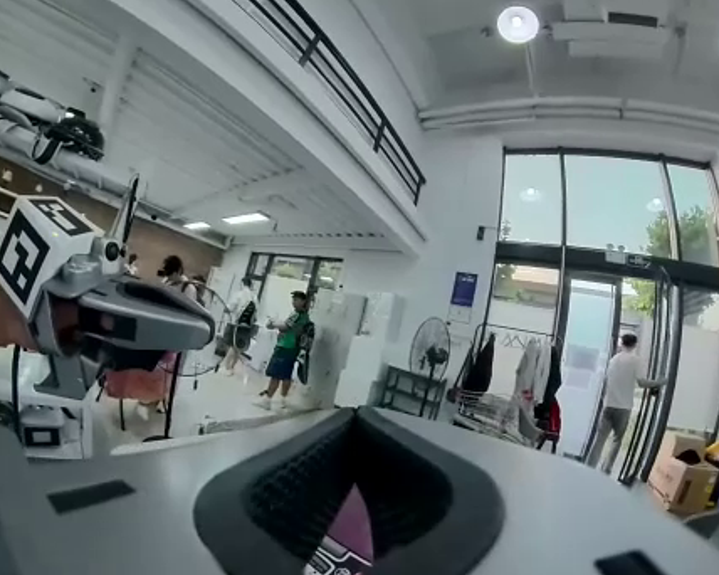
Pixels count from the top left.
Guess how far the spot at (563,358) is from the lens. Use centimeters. 262.7 centimeters
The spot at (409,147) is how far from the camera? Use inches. 145.4 inches
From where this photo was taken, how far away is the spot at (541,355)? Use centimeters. 235.7 centimeters
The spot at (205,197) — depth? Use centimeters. 388.8 centimeters
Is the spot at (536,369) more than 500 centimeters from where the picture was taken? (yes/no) No
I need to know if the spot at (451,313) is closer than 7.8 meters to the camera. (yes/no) Yes
